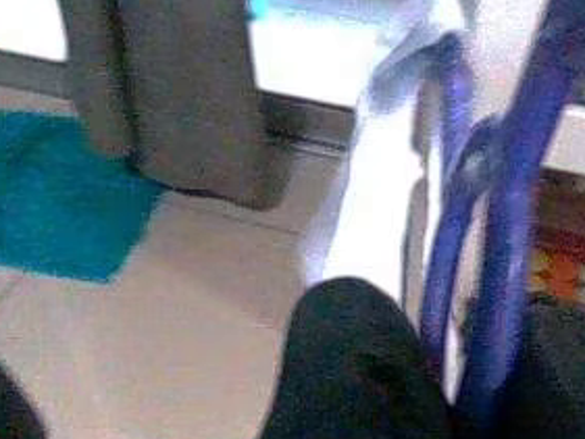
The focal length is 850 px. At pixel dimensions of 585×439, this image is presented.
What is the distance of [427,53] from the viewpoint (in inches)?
5.83

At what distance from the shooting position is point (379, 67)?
158 millimetres

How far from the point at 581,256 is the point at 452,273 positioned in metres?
0.904

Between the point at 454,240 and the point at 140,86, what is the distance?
103.1 cm

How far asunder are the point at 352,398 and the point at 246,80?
99.7cm

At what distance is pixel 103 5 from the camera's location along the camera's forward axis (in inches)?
40.60

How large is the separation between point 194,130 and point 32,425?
908mm

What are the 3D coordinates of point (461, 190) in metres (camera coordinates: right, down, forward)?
(0.018, -0.003, 0.087)

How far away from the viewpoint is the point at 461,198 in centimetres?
8.7

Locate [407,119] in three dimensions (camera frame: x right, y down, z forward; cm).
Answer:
(2.1, -1.8, 14.8)

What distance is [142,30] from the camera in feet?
3.349

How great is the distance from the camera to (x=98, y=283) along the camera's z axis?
1.157 m

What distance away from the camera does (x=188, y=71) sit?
1042 mm

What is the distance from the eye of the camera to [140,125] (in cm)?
113.5

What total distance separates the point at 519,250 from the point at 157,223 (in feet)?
3.852

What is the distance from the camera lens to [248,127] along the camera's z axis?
1.092 meters

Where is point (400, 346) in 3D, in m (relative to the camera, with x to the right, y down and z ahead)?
(0.009, 0.011, 0.071)
